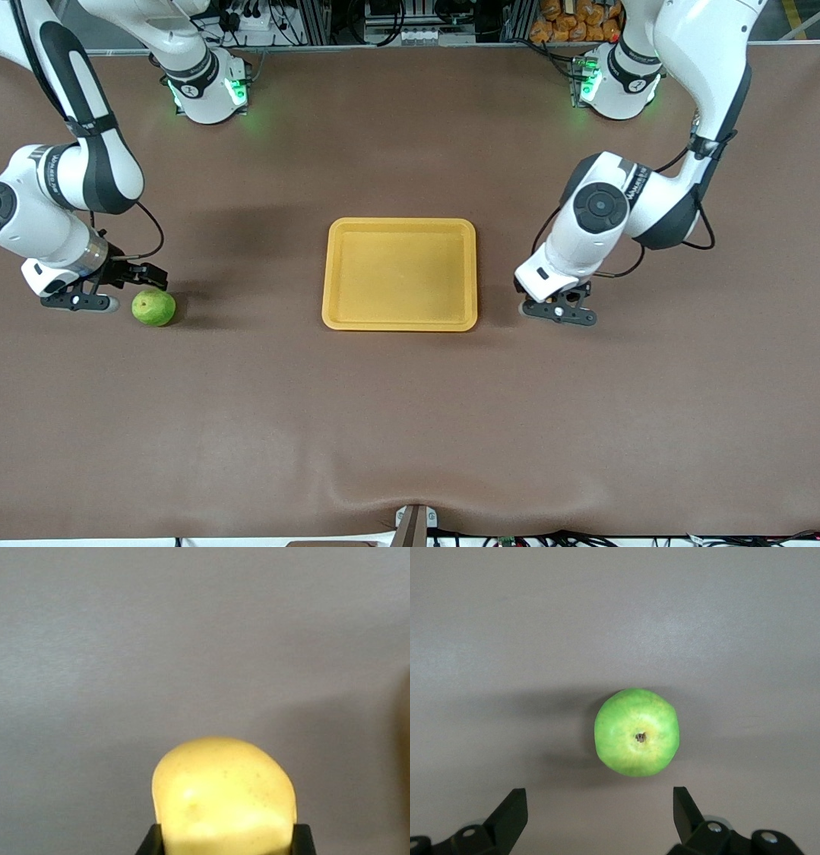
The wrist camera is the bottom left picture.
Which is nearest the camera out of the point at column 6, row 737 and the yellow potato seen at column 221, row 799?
yellow potato seen at column 221, row 799
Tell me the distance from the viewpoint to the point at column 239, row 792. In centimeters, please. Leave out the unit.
14.2
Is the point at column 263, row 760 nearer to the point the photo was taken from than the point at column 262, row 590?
Yes
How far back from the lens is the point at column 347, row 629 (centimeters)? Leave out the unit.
24.4
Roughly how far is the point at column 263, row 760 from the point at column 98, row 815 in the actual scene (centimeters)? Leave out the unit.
16.0
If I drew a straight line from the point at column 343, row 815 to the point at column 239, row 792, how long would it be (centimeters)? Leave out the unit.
14.2
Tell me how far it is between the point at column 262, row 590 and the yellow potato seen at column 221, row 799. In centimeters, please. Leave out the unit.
14.9
